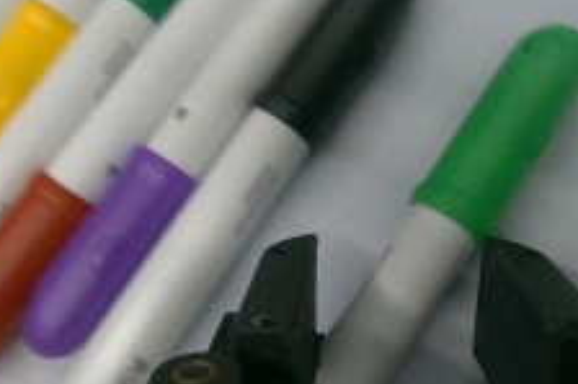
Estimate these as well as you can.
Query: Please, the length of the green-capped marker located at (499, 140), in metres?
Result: ~0.046 meters
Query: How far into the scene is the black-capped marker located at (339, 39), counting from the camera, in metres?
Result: ~0.117 meters
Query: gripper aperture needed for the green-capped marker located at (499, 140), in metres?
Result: ~0.016 meters
